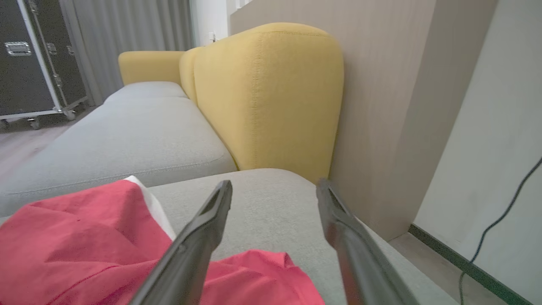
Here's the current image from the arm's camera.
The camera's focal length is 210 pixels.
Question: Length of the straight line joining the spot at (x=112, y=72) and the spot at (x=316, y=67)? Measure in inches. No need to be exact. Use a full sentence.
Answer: The distance of the spot at (x=112, y=72) from the spot at (x=316, y=67) is about 130 in.

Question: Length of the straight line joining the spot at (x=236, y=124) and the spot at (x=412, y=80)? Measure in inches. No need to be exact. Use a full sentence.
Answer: The distance of the spot at (x=236, y=124) from the spot at (x=412, y=80) is about 18 in.

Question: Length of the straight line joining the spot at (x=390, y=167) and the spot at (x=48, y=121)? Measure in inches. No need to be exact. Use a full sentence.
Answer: The distance of the spot at (x=390, y=167) from the spot at (x=48, y=121) is about 119 in.

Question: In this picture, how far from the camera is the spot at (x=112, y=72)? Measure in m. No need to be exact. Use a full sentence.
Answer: Relative to the camera, the spot at (x=112, y=72) sits at a depth of 2.73 m.

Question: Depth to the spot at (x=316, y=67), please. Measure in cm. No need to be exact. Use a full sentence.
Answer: The spot at (x=316, y=67) appears at a camera distance of 53 cm.

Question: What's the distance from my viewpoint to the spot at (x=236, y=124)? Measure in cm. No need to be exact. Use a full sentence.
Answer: Relative to the camera, the spot at (x=236, y=124) sits at a depth of 62 cm.

